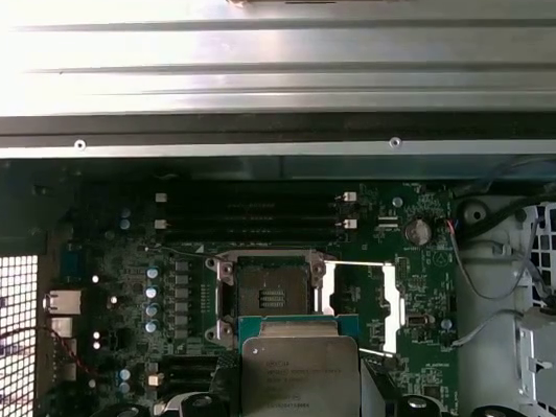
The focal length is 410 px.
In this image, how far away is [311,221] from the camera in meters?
0.323

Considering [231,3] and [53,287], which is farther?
[231,3]

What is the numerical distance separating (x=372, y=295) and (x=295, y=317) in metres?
0.158

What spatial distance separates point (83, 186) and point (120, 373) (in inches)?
5.87

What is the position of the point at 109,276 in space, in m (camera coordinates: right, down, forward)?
(-0.133, 0.054, 0.325)

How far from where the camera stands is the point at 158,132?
7.11 inches

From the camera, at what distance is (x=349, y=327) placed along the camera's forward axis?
0.170 metres

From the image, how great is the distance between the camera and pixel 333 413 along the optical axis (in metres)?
0.148

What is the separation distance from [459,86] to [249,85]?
0.578 feet

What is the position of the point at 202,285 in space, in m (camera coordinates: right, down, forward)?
(-0.059, 0.060, 0.322)

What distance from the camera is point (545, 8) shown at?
1.136ft

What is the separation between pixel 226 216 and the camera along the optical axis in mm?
325

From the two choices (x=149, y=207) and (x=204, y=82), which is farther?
(x=204, y=82)

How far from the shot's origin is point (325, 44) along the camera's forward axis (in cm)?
34.9

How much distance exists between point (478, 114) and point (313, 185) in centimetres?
16.1

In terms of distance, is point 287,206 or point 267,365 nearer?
point 267,365

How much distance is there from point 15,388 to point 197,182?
18.7cm

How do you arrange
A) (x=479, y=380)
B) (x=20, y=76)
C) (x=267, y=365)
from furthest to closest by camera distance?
(x=20, y=76) > (x=479, y=380) > (x=267, y=365)

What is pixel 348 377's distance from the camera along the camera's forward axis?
0.489ft

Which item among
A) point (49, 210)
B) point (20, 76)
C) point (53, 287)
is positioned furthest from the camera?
point (20, 76)

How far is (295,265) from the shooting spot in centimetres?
32.1

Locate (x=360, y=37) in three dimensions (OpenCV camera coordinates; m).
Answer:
(0.070, -0.145, 0.349)

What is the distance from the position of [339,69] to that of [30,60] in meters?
0.265
